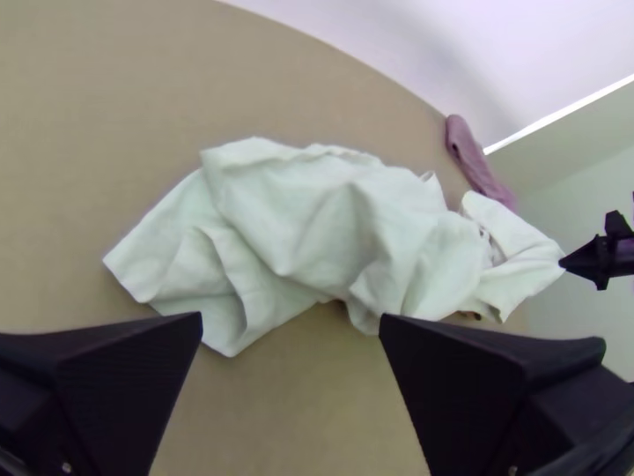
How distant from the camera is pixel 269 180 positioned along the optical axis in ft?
0.676

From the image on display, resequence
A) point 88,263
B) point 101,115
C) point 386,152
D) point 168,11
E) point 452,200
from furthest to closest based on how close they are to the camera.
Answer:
point 452,200, point 386,152, point 168,11, point 101,115, point 88,263

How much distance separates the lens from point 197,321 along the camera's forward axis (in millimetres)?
99

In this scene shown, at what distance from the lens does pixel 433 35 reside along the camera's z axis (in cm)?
48.0

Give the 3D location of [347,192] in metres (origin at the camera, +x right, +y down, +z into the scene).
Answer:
(0.020, -0.030, 0.199)

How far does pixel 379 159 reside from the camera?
1.305ft

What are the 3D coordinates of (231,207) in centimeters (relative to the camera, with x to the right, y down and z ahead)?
(-5.7, -2.0, 19.5)

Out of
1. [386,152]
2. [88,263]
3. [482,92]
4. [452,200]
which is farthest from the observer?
[482,92]

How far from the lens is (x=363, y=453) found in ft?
0.804

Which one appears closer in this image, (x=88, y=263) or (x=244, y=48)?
(x=88, y=263)

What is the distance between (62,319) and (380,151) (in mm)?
406

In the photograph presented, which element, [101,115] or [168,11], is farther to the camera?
[168,11]

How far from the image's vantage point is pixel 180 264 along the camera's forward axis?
0.573ft

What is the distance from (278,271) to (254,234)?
2.9 centimetres

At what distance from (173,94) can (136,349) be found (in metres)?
0.251

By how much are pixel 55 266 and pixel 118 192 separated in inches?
2.81

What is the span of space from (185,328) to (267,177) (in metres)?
0.139

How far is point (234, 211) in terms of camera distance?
19.4 cm

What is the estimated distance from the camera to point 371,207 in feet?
0.639

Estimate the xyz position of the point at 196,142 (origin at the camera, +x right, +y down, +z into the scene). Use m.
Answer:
(-0.101, -0.083, 0.237)

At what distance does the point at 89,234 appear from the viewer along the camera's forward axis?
0.163 m

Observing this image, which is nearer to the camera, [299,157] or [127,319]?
[127,319]

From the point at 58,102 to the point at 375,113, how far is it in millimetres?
414
